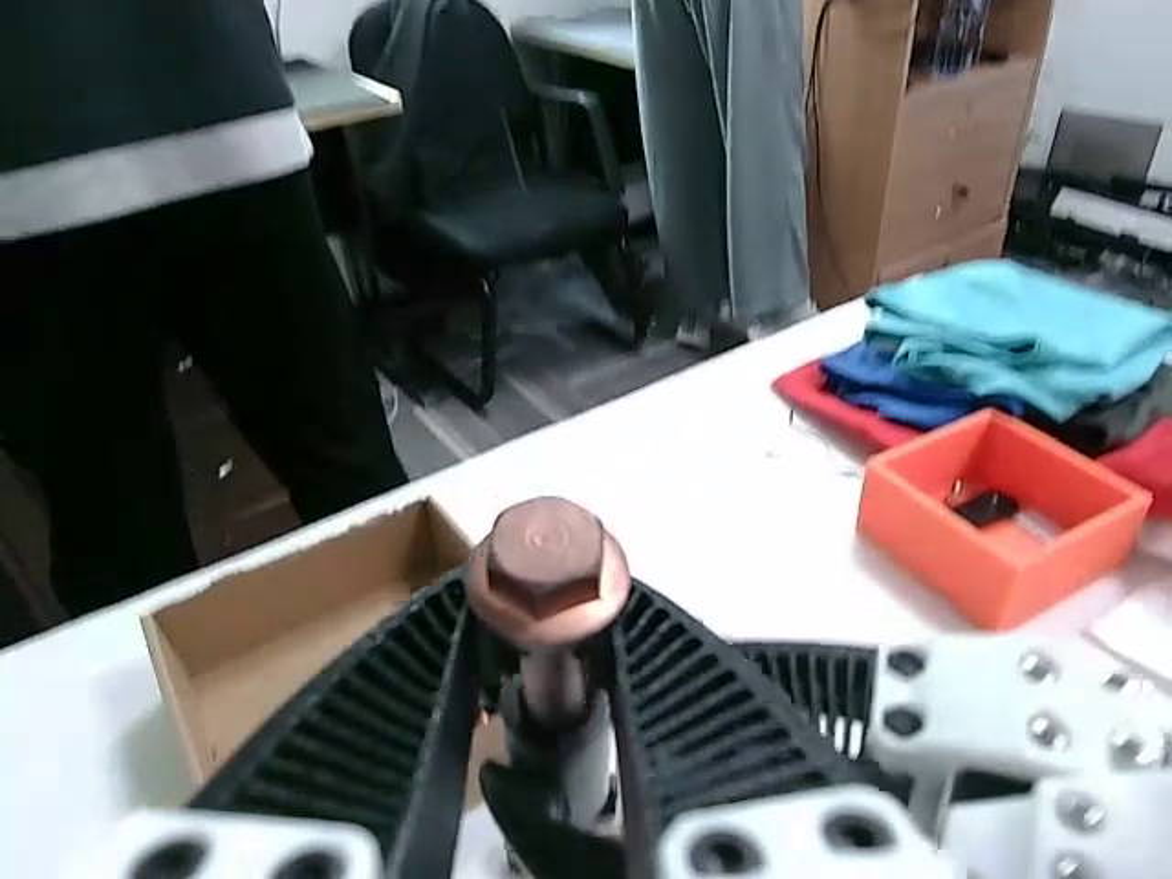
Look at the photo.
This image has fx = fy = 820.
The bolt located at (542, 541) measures 1.6 cm across.
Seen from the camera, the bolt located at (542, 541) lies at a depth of 11.7 cm.
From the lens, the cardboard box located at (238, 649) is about 43.3 cm away.
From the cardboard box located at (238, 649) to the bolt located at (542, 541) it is 37.4 cm.
